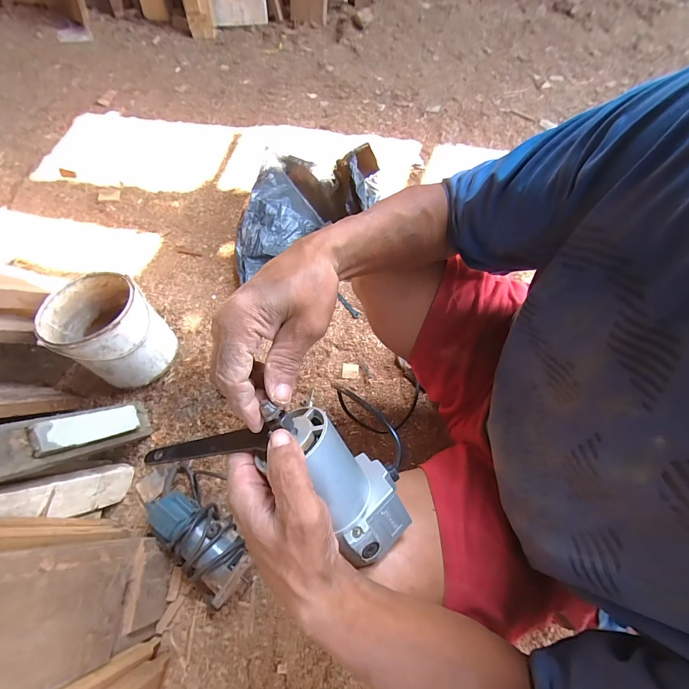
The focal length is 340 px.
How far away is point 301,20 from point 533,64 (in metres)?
0.958

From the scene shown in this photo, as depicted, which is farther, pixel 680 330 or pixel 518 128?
pixel 518 128

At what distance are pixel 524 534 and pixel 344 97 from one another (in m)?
1.437

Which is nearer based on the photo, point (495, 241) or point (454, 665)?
point (454, 665)

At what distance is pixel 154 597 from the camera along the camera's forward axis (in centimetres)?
56.3

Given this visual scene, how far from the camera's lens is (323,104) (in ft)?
4.030

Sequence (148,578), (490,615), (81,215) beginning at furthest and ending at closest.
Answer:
(81,215) > (148,578) > (490,615)

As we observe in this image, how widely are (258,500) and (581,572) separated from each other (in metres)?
0.238

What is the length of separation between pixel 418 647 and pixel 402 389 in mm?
531

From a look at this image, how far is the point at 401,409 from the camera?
738 mm

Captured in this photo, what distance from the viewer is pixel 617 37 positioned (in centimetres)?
143.1

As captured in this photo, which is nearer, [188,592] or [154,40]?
[188,592]

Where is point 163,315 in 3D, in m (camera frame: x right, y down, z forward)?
(-0.455, -0.073, 0.844)

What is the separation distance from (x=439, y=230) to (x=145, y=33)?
1.644 m

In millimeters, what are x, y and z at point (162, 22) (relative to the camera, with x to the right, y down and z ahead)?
(-719, -1269, 1325)

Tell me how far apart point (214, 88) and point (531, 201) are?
139.0 centimetres

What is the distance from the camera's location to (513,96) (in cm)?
124.7

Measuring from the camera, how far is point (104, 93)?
121.6cm

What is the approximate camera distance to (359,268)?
324 millimetres

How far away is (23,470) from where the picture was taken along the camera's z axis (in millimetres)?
489

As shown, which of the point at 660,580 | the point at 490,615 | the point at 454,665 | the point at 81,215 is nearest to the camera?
the point at 660,580

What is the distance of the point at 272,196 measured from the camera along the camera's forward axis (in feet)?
2.869

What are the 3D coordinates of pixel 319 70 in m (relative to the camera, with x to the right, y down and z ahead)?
(-0.094, -1.032, 1.265)
